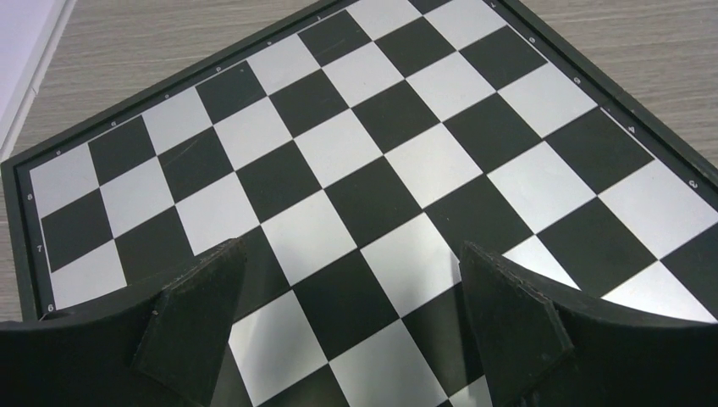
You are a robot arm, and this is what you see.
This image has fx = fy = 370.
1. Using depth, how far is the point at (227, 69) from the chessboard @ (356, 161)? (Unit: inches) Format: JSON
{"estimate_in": 4.2}
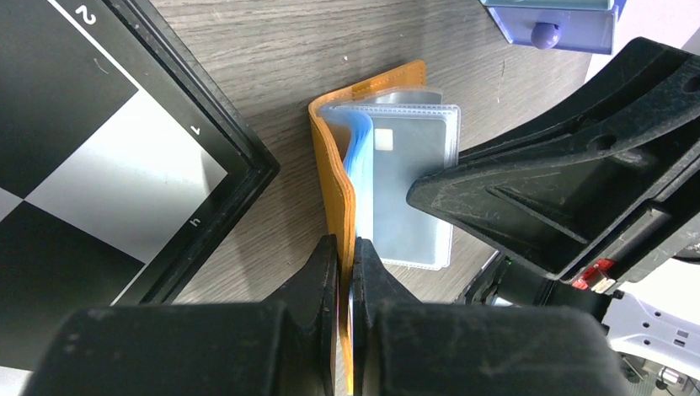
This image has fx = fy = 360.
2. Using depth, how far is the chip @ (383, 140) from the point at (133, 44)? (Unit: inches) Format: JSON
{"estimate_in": 4.1}
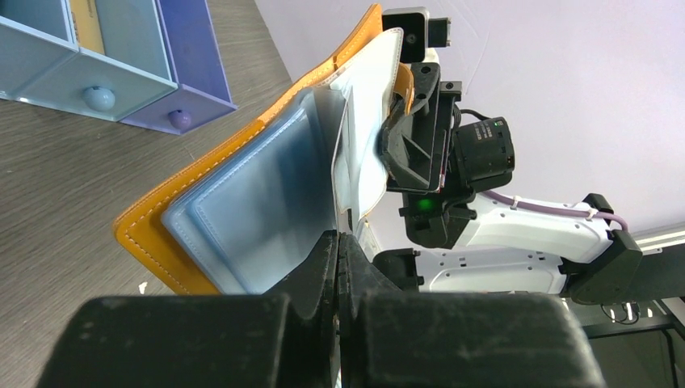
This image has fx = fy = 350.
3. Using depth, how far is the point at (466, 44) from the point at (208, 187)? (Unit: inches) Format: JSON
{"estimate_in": 26.4}
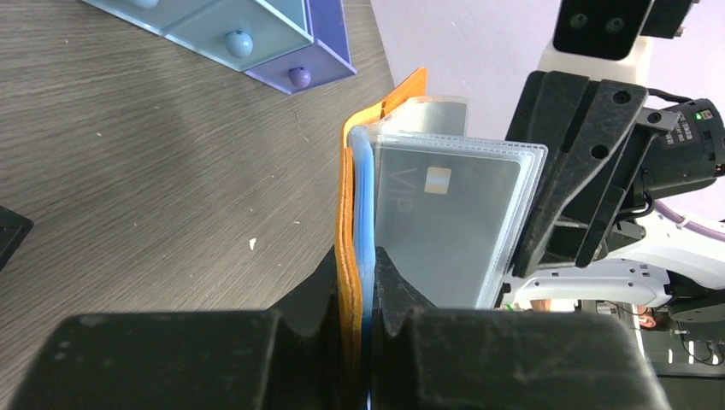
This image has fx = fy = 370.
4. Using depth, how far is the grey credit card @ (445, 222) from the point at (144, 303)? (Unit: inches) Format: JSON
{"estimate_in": 7.0}
